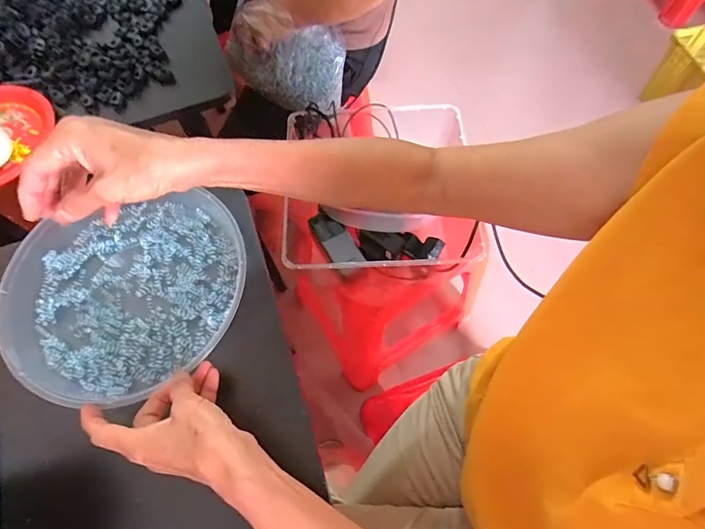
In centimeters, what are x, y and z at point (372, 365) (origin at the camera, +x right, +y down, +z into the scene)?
(5.1, 25.8, 104.8)

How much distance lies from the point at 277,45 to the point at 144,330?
55.7cm

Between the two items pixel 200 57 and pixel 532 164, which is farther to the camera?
pixel 200 57

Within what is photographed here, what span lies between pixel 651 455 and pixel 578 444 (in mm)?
55

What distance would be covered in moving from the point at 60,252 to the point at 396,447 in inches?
18.19

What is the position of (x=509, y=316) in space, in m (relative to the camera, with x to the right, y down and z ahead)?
(0.371, 0.122, 0.968)

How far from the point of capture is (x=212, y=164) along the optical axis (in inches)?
11.96

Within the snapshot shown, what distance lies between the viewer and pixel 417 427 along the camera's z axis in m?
0.544

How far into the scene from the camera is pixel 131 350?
1.306 ft

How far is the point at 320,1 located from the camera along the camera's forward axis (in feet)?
1.892

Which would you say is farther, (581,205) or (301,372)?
(301,372)

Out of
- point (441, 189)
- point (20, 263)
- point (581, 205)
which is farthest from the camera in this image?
point (20, 263)

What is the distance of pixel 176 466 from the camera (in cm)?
29.7

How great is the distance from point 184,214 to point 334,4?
0.375m

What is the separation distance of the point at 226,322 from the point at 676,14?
2.230 meters

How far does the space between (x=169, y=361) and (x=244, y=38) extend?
584 mm

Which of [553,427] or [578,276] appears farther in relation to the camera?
[553,427]

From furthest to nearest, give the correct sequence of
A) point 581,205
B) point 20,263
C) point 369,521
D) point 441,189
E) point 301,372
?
point 301,372 → point 369,521 → point 20,263 → point 441,189 → point 581,205

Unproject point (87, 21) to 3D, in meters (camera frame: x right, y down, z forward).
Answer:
(-0.397, -0.364, 0.598)

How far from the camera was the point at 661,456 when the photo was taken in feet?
0.715

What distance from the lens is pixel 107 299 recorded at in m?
0.420

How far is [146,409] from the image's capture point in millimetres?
352

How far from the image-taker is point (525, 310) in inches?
35.50
